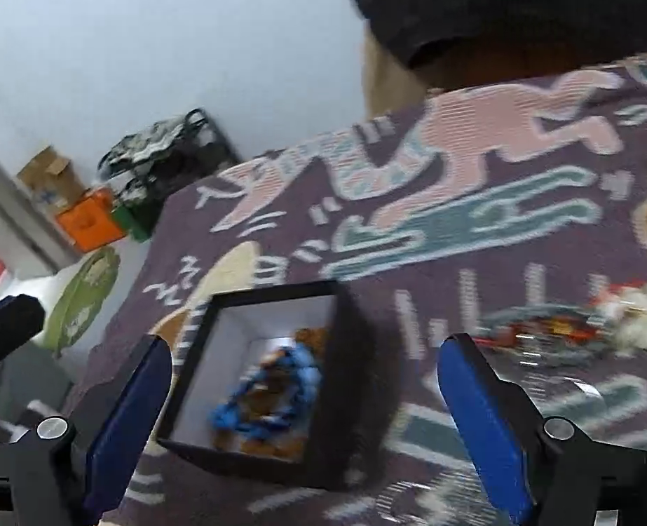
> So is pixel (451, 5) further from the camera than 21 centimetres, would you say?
yes
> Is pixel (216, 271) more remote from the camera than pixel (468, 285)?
yes
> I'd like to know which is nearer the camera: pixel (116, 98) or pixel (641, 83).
pixel (641, 83)
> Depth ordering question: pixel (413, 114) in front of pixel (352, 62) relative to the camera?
yes
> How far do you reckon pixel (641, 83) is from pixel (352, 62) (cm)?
143.8 centimetres
